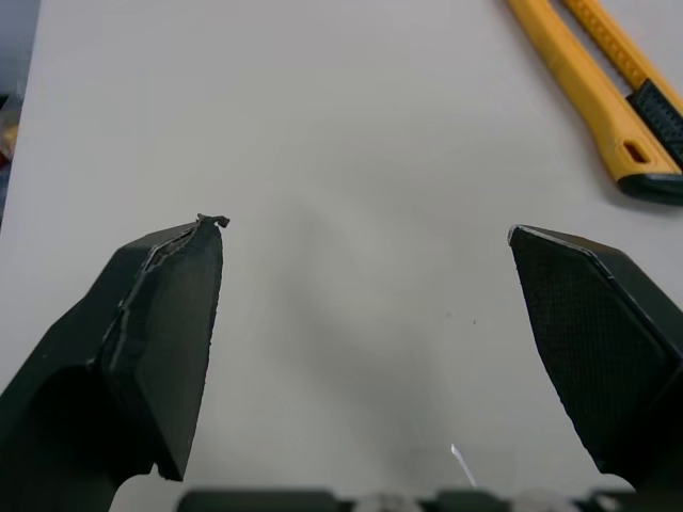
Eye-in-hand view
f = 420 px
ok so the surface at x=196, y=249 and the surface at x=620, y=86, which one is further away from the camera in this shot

I'd go with the surface at x=620, y=86.

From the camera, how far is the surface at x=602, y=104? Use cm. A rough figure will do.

17 cm.

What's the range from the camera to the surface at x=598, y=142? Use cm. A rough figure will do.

Roughly 16 cm.

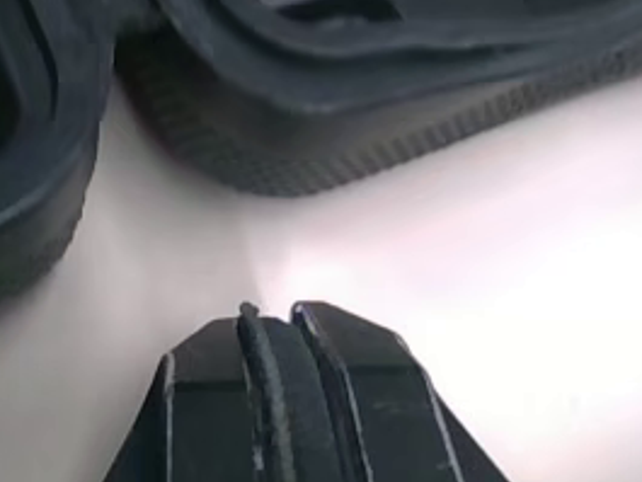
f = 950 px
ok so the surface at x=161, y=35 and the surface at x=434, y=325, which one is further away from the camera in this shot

I'd go with the surface at x=434, y=325.

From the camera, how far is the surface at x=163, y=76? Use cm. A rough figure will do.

9 cm.

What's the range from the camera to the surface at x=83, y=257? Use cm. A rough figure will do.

Roughly 11 cm.

